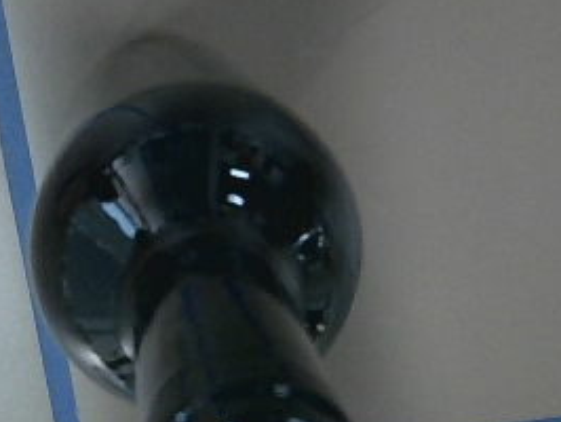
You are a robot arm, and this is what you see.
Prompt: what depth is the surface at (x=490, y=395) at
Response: Roughly 40.3 centimetres.

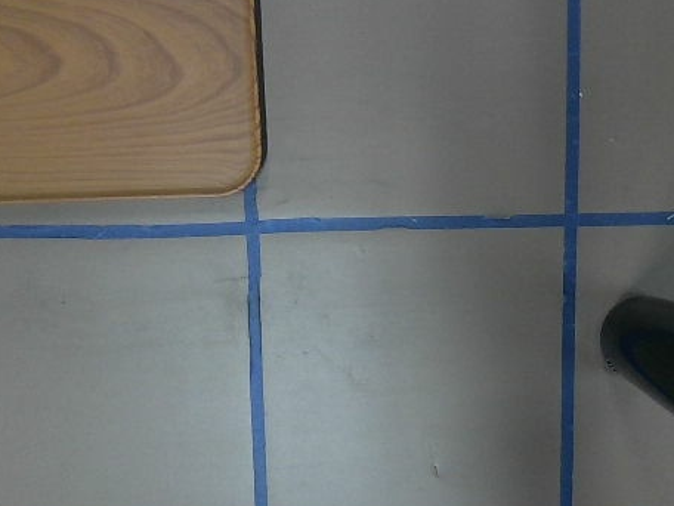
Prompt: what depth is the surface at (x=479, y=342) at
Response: Roughly 51.8 centimetres.

